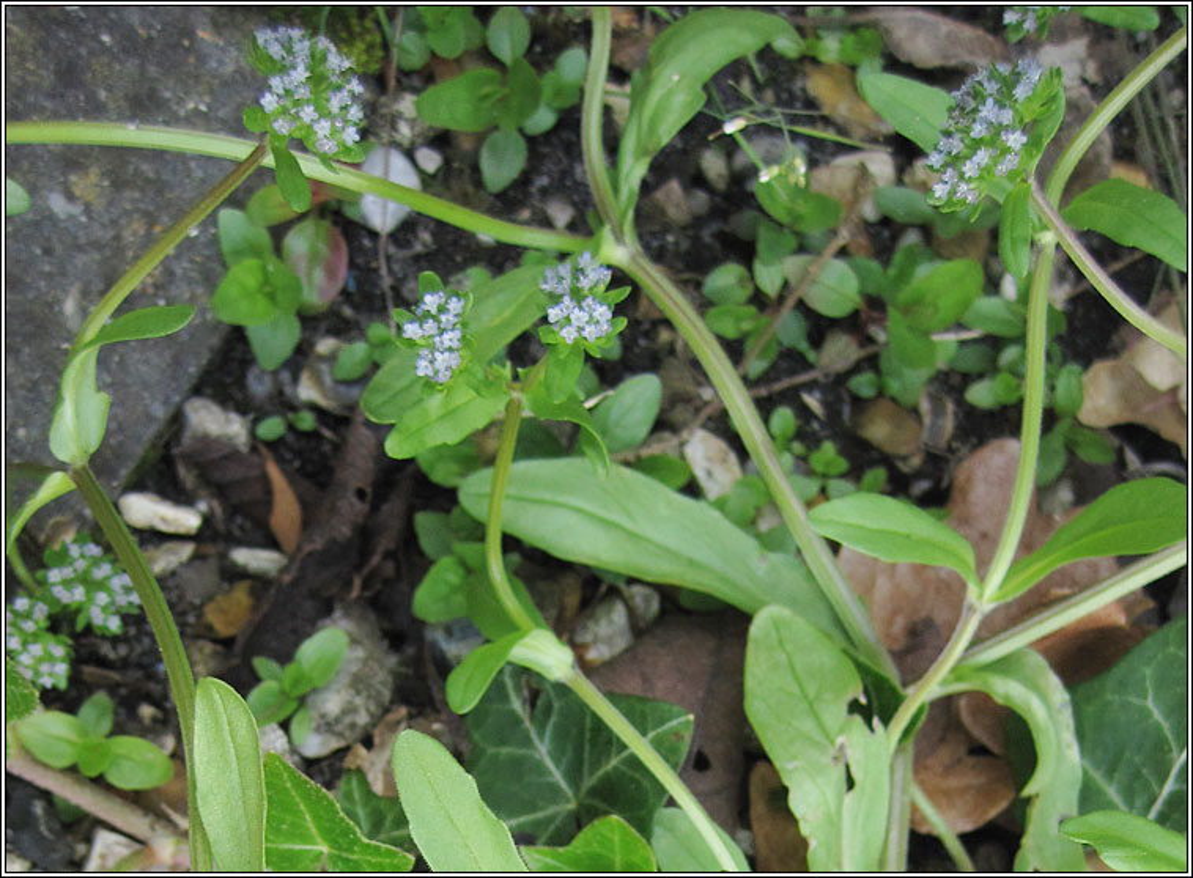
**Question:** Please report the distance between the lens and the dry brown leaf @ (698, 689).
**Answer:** Around 20.1 cm.

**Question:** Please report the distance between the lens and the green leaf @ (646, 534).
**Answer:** Around 19.3 cm.

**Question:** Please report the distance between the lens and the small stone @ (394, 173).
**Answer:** Around 21.7 cm.

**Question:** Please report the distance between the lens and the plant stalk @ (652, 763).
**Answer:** Around 17.5 cm.

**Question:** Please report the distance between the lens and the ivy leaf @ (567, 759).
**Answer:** Around 19.5 cm.

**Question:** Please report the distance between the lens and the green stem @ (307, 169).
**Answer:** Around 17.5 cm.

